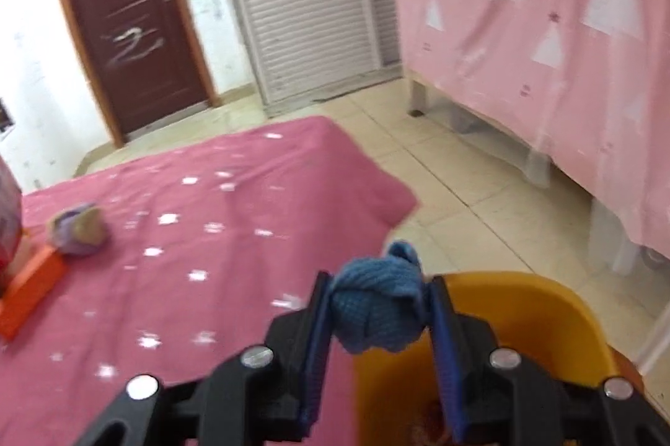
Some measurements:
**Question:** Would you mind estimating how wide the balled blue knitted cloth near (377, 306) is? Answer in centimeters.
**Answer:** About 2.6 cm.

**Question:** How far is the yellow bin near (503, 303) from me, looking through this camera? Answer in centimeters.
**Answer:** I'd estimate 32.1 cm.

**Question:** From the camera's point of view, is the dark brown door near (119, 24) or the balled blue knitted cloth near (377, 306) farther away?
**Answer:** The dark brown door is deeper.

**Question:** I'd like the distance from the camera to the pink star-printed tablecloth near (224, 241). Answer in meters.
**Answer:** Close to 0.239 m.

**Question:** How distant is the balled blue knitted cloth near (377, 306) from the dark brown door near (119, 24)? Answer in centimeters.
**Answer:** About 292.5 cm.

